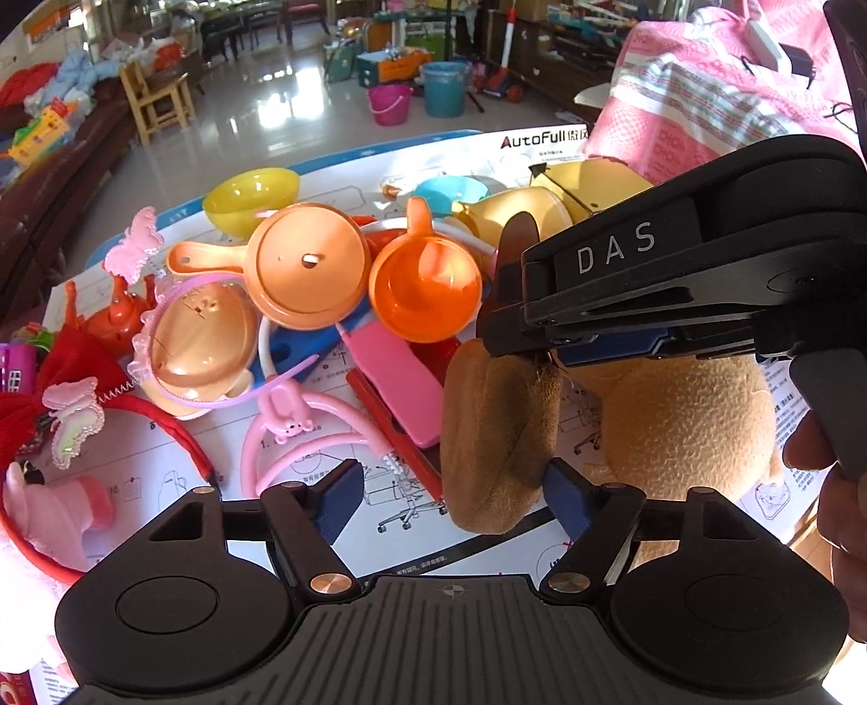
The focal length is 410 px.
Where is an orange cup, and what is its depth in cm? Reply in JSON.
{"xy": [426, 293], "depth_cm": 24.8}
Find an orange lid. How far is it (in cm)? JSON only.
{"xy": [305, 266], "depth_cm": 24.9}
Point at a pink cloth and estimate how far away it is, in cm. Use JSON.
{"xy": [703, 82], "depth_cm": 26.4}
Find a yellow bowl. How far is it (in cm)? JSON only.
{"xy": [251, 197], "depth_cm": 35.0}
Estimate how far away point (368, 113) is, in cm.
172.1
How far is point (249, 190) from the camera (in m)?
0.352
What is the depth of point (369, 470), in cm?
23.6
